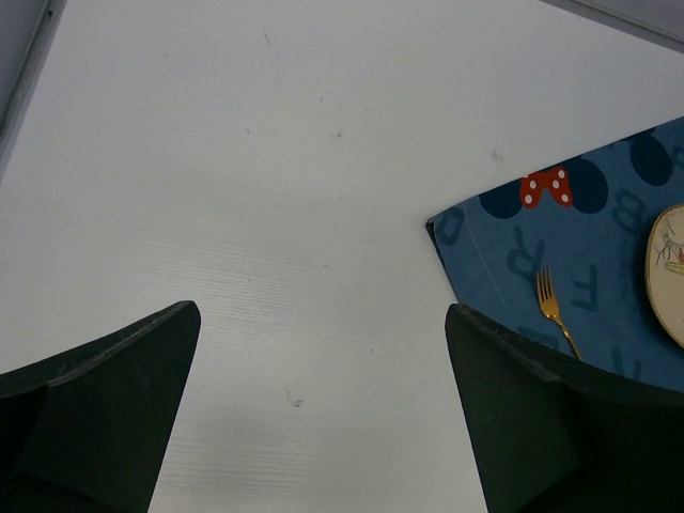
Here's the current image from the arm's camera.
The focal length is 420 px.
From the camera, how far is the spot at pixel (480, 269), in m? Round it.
0.45 m
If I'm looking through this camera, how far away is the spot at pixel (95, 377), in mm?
86 mm
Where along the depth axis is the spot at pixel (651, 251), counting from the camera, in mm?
491 mm
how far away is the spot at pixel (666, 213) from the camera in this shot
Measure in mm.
506 mm
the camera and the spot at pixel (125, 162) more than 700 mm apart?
No
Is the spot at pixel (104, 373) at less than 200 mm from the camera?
Yes
